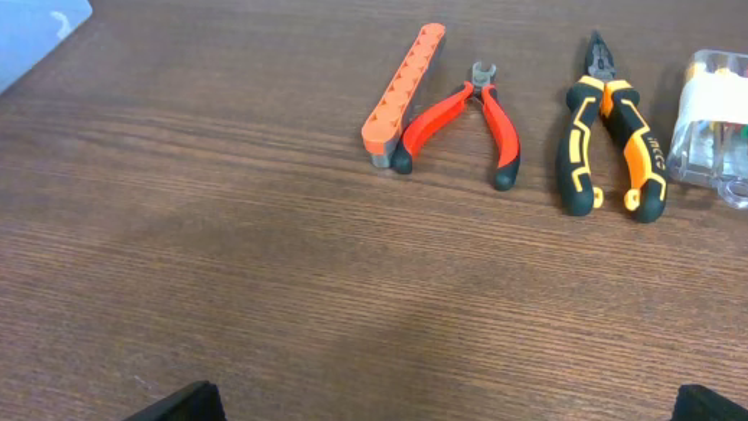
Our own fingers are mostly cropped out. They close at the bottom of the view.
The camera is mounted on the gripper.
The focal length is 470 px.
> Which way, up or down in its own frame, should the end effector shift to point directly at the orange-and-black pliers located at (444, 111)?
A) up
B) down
A
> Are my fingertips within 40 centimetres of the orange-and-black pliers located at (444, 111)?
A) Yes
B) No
A
